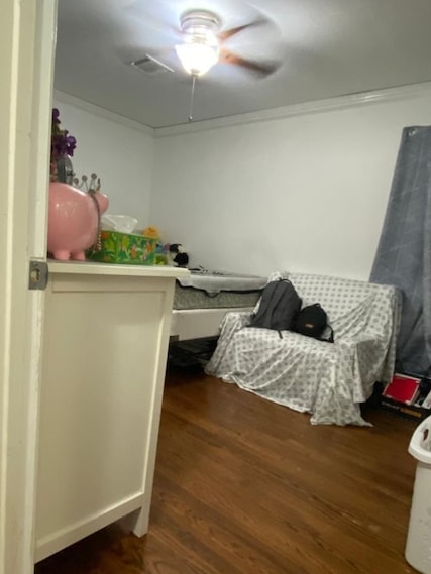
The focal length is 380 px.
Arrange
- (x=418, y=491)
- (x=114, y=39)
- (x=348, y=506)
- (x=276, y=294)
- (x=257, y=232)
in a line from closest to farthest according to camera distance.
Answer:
(x=418, y=491) < (x=348, y=506) < (x=114, y=39) < (x=276, y=294) < (x=257, y=232)

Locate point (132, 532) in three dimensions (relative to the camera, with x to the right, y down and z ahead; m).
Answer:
(-0.29, 0.86, 1.27)

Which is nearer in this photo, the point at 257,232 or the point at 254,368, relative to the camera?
the point at 254,368

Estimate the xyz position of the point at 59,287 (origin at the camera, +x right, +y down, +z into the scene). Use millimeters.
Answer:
(-356, 2, 841)

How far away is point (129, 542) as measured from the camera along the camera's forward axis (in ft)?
4.03

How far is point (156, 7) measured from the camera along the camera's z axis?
229 cm

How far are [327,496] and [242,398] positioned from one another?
3.50 feet

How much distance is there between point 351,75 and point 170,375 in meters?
2.58

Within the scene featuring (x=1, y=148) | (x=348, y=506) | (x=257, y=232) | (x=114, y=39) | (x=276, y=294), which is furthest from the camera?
(x=257, y=232)

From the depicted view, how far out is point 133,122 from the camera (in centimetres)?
442

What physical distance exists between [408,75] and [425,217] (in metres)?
0.99

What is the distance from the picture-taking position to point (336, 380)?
96.8 inches

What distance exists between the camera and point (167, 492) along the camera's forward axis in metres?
1.51

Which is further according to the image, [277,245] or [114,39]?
[277,245]

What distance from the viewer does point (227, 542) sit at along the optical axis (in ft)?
4.24

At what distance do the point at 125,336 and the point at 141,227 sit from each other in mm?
3830

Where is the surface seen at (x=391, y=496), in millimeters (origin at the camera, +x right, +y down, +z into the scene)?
(781, 948, 1729)

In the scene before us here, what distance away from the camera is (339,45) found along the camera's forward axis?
2.56 m

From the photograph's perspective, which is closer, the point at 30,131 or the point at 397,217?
the point at 30,131

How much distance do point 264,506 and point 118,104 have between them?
382 centimetres

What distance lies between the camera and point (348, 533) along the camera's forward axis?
1.44 metres

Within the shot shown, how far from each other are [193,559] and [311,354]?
1.64 m

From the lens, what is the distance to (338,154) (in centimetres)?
340
